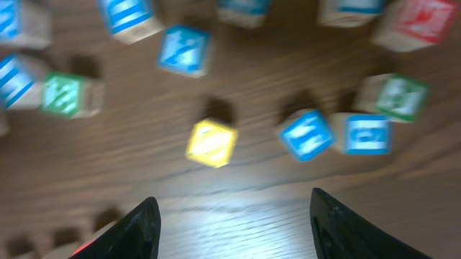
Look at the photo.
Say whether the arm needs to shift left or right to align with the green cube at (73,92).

left

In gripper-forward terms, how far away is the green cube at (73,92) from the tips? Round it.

11 cm

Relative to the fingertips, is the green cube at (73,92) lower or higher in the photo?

higher

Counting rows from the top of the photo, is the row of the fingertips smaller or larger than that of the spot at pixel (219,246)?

smaller

